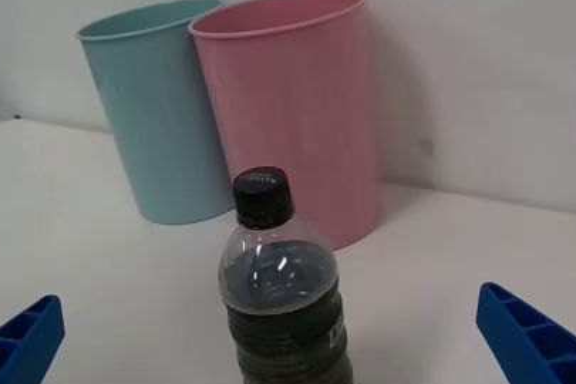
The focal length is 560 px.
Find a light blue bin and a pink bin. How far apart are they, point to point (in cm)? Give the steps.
Light blue bin: at (161, 110), depth: about 56.3 cm
Pink bin: at (299, 110), depth: about 46.8 cm
Difference across the image: about 13.3 cm
Depth difference = 56.3 - 46.8 = 9.5 cm
Total distance = sqrt(difference across the image^2 + depth difference^2) = sqrt(13.3^2 + 9.5^2) = 16.3 cm
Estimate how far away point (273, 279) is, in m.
0.298
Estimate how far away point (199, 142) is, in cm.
58.4
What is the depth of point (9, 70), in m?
1.055
